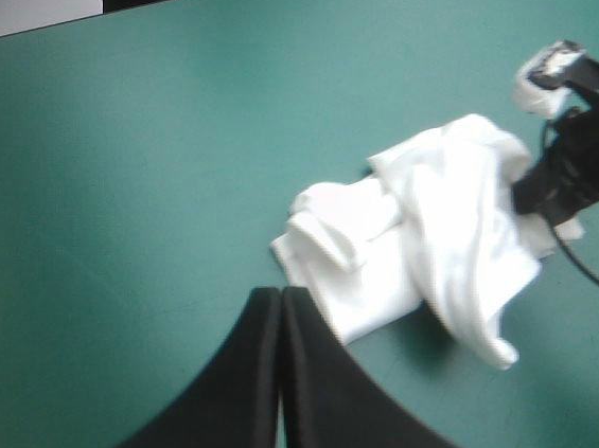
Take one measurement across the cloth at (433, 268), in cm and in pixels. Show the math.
Real span ≈ 19.4 cm
Opposite edges: (378, 154), (473, 351)
Apparent span = √((473 - 378)² + (351 - 154)²) = 219 px
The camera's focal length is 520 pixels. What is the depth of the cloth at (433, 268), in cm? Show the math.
Distance from the camera = focal length × real span / apparent span = 520 × 19.4 / 219 = 46.1 cm
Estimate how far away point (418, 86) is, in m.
0.559
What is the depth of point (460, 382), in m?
0.434
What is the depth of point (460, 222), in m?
0.435
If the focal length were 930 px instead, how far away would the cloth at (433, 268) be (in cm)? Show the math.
Distance from the camera = focal length × real span / apparent span = 930 × 19.4 / 219 = 82.4 cm
